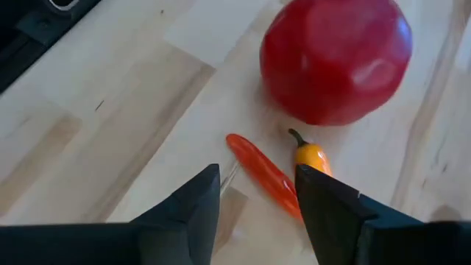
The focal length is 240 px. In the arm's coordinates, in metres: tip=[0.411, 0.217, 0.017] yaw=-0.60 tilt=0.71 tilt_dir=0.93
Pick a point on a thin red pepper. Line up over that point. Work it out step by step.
Thin red pepper: pixel (263, 175)
Spot straight below the gripper: (259, 178)
Offset right in the picture ≈ 0.002 m
Offset up in the picture ≈ 0.002 m
Picture right, in the arm's axes = (cos(yaw), sin(yaw)) = (cos(-0.60), sin(-0.60)) = (0.825, -0.565)
Picture up, in the arm's axes = (-sin(yaw), cos(yaw)) = (0.565, 0.825)
Move = offset right * picture right + offset up * picture up = 0.002 * (0.825, -0.565) + 0.002 * (0.565, 0.825) = (0.003, 0.001) m
Target = tip + move = (0.411, 0.217) + (0.003, 0.001) = (0.414, 0.218) m
Distance to move = sqrt(0.003^2 + 0.001^2) = 0.003 m
Lined up before the move (within 0.02 m)? 0.003 < 0.02, so yes
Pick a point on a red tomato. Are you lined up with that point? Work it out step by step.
Red tomato: pixel (335, 59)
Spot straight below the gripper: (259, 178)
Offset right in the picture ≈ 0.024 m
Offset up in the picture ≈ 0.037 m
Picture right, in the arm's axes = (cos(yaw), sin(yaw)) = (cos(-0.60), sin(-0.60)) = (0.825, -0.565)
Picture up, in the arm's axes = (-sin(yaw), cos(yaw)) = (0.565, 0.825)
Move = offset right * picture right + offset up * picture up = 0.024 * (0.825, -0.565) + 0.037 * (0.565, 0.825) = (0.041, 0.017) m
Target = tip + move = (0.411, 0.217) + (0.041, 0.017) = (0.452, 0.234) m
Distance to move = sqrt(0.041^2 + 0.017^2) = 0.044 m
Lined up (within 0.02 m)? 0.044 >= 0.02, so no
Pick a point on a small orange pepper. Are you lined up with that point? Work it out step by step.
Small orange pepper: pixel (311, 156)
Spot straight below the gripper: (259, 178)
Offset right in the picture ≈ 0.026 m
Offset up in the picture ≈ 0.011 m
Picture right, in the arm's axes = (cos(yaw), sin(yaw)) = (cos(-0.60), sin(-0.60)) = (0.825, -0.565)
Picture up, in the arm's axes = (-sin(yaw), cos(yaw)) = (0.565, 0.825)
Move = offset right * picture right + offset up * picture up = 0.026 * (0.825, -0.565) + 0.011 * (0.565, 0.825) = (0.028, -0.006) m
Target = tip + move = (0.411, 0.217) + (0.028, -0.006) = (0.439, 0.211) m
Distance to move = sqrt(0.028^2 + (-0.006)^2) = 0.029 m
Lined up (within 0.02 m)? 0.029 >= 0.02, so no
